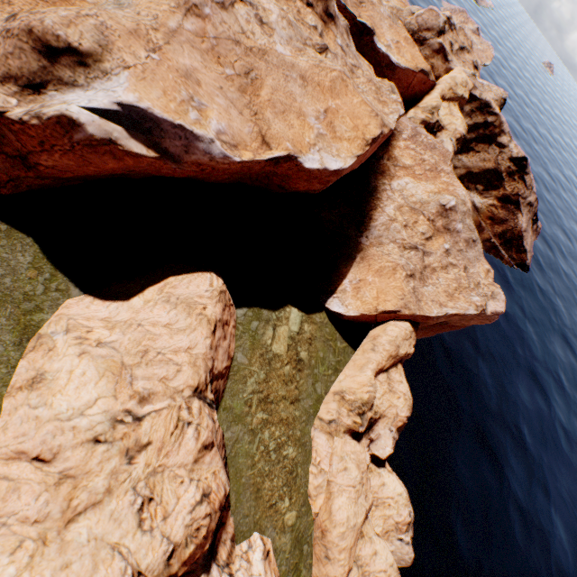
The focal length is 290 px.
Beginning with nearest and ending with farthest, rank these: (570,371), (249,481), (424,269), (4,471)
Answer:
1. (4,471)
2. (249,481)
3. (424,269)
4. (570,371)

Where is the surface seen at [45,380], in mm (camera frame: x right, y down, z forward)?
(-9935, 3779, 11797)

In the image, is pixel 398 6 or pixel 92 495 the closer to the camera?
pixel 92 495

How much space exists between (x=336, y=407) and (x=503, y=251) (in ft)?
179

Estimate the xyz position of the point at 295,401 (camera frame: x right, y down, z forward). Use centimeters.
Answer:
(51, 861, 2195)

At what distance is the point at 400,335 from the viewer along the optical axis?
26.9 m

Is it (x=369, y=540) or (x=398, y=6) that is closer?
(x=369, y=540)

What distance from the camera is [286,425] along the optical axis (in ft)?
67.9

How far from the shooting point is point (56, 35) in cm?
1190

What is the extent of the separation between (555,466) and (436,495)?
1046 inches

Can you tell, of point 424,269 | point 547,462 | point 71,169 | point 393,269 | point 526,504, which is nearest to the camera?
point 71,169

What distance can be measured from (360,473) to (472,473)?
2000 centimetres

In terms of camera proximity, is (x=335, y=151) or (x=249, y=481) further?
(x=335, y=151)

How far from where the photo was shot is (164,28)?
50.1ft

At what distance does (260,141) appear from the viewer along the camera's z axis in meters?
17.6

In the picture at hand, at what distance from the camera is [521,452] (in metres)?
38.0

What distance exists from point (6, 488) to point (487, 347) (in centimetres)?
5081

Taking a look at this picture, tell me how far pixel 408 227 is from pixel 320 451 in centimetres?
2532

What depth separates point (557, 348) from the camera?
54531 mm

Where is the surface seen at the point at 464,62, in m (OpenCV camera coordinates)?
(39.14, -50.15, 64.06)

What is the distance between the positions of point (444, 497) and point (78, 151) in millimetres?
39995

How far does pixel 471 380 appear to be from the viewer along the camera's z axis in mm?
37812

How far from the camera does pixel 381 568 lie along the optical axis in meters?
20.0
